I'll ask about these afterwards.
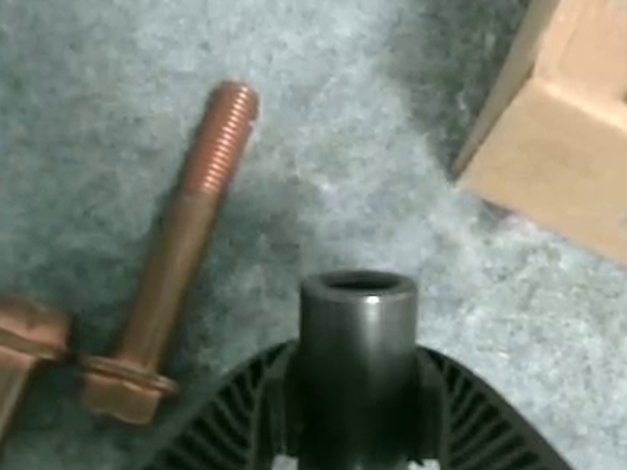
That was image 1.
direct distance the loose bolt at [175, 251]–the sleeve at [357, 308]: 5cm
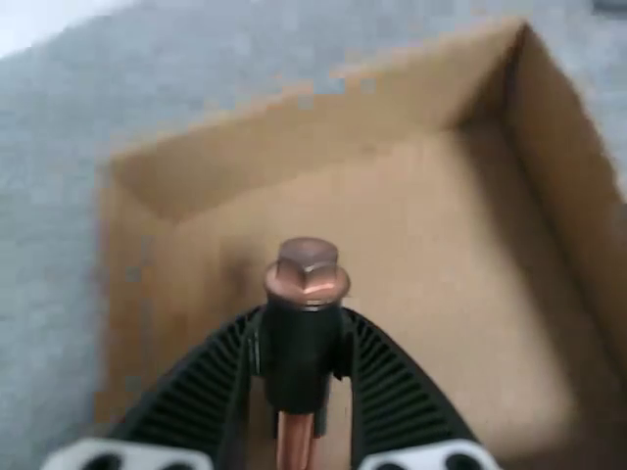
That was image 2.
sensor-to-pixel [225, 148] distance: 17cm
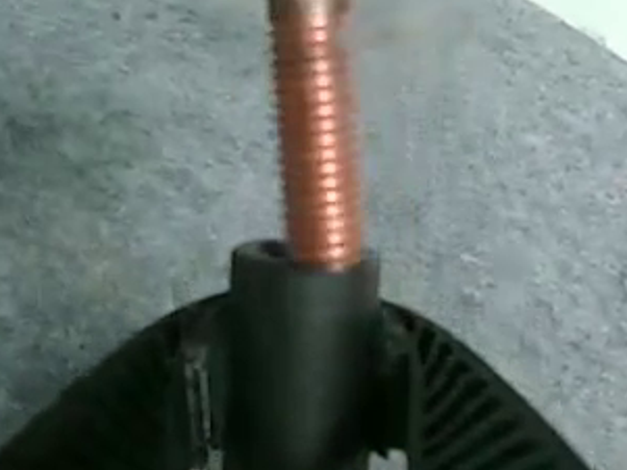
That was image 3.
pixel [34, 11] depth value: 35cm
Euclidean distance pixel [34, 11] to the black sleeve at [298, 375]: 28cm
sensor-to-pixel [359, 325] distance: 12cm
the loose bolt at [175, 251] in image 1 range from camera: 15cm
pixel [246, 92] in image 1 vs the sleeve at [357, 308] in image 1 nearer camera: The sleeve at [357, 308] in image 1
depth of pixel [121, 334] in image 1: 14cm
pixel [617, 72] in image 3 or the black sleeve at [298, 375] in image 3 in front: The black sleeve at [298, 375] in image 3
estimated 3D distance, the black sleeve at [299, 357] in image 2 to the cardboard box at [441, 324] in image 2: 7cm
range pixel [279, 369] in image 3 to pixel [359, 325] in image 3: 1cm
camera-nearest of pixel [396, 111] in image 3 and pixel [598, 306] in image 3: Pixel [598, 306] in image 3
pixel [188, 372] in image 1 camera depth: 15cm
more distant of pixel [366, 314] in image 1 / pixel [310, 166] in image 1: Pixel [310, 166] in image 1
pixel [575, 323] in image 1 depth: 15cm
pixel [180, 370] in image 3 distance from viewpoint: 11cm
